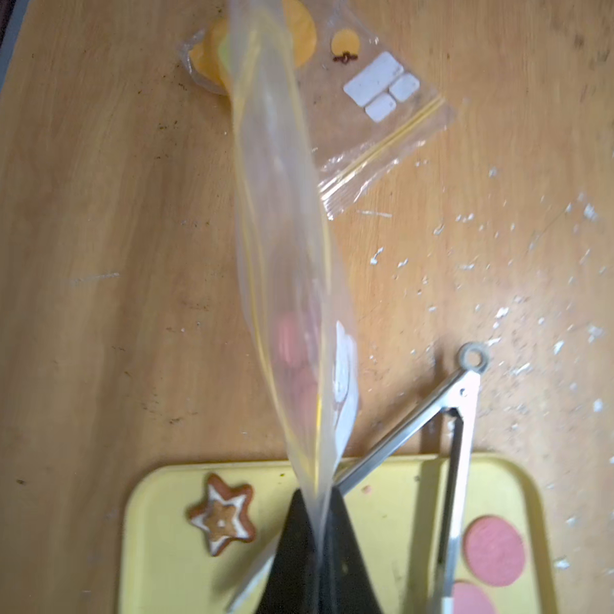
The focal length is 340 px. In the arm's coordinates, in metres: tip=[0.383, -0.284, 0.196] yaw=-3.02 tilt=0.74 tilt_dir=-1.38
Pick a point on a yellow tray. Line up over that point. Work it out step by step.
Yellow tray: at (172, 578)
Spot straight below the gripper: (327, 444)
Gap right in the picture ≈ -0.117 m
Gap up in the picture ≈ -0.087 m
Picture right, in the arm's axes = (cos(yaw), sin(yaw)) = (cos(-3.02), sin(-3.02)) = (-0.993, -0.121)
Picture up, in the arm's axes = (-sin(yaw), cos(yaw)) = (0.121, -0.993)
Move = gap right * picture right + gap up * picture up = -0.117 * (-0.993, -0.121) + (-0.087) * (0.121, -0.993) = (0.106, 0.101) m
Target = tip + move = (0.383, -0.284) + (0.106, 0.101) = (0.489, -0.183) m
Distance to move = sqrt(0.106^2 + 0.101^2) = 0.146 m
Lined up before moving (within 0.02 m)? 0.146 >= 0.02, so no
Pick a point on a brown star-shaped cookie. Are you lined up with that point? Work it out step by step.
Brown star-shaped cookie: at (219, 517)
Spot straight below the gripper: (327, 444)
Gap right in the picture ≈ -0.081 m
Gap up in the picture ≈ -0.047 m
Picture right, in the arm's axes = (cos(yaw), sin(yaw)) = (cos(-3.02), sin(-3.02)) = (-0.993, -0.121)
Picture up, in the arm's axes = (-sin(yaw), cos(yaw)) = (0.121, -0.993)
Move = gap right * picture right + gap up * picture up = -0.081 * (-0.993, -0.121) + (-0.047) * (0.121, -0.993) = (0.075, 0.056) m
Target = tip + move = (0.383, -0.284) + (0.075, 0.056) = (0.458, -0.228) m
Distance to move = sqrt(0.075^2 + 0.056^2) = 0.094 m
Lined up (within 0.02 m)? 0.094 >= 0.02, so no
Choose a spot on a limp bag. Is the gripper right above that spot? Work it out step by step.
Limp bag: at (373, 109)
Spot straight below the gripper: (327, 444)
Gap right in the picture ≈ 0.050 m
Gap up in the picture ≈ 0.282 m
Picture right, in the arm's axes = (cos(yaw), sin(yaw)) = (cos(-3.02), sin(-3.02)) = (-0.993, -0.121)
Picture up, in the arm's axes = (-sin(yaw), cos(yaw)) = (0.121, -0.993)
Move = gap right * picture right + gap up * picture up = 0.050 * (-0.993, -0.121) + 0.282 * (0.121, -0.993) = (-0.016, -0.286) m
Target = tip + move = (0.383, -0.284) + (-0.016, -0.286) = (0.367, -0.570) m
Distance to move = sqrt((-0.016)^2 + (-0.286)^2) = 0.286 m
Lined up (within 0.02 m)? 0.286 >= 0.02, so no
